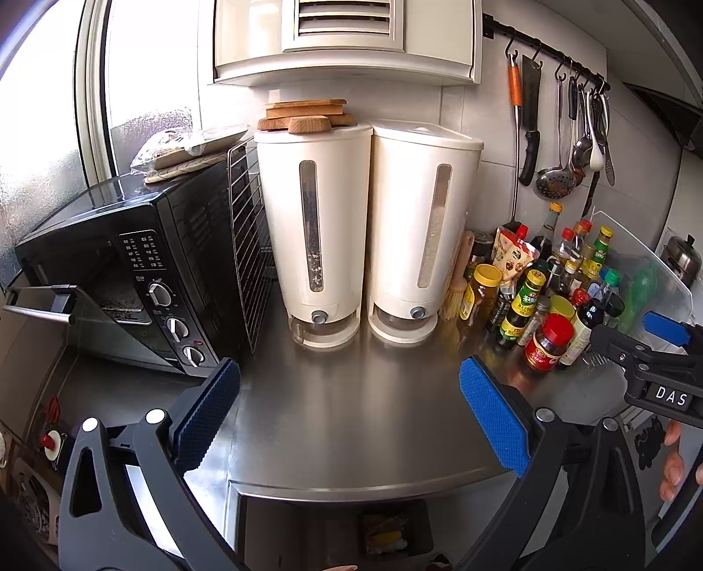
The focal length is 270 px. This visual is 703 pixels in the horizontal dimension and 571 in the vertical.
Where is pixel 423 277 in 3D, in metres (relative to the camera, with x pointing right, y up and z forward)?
(0.117, 0.009, 0.427)

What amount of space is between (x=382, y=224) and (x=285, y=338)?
30.7cm

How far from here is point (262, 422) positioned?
0.392 m

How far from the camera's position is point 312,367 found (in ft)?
1.601

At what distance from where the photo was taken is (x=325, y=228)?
14.26 inches

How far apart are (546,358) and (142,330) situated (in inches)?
28.99

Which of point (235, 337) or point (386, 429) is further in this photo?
point (235, 337)

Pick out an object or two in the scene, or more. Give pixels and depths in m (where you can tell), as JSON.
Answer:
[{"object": "dark bin", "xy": [393, 534]}, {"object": "steel worktop", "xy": [352, 417], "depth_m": 0.407}]

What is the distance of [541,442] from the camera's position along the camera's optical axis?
0.052 meters

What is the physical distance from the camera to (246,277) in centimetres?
44.7

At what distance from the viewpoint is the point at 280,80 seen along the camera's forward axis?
0.430 metres

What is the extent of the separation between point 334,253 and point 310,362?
0.225 meters

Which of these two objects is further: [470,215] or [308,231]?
[470,215]

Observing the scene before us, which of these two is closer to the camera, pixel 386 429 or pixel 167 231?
pixel 167 231

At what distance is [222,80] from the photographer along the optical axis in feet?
0.997

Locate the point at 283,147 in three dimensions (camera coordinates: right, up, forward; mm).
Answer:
(-82, 164, 291)

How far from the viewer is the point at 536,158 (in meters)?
0.443

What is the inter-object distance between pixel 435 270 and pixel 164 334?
0.448 metres
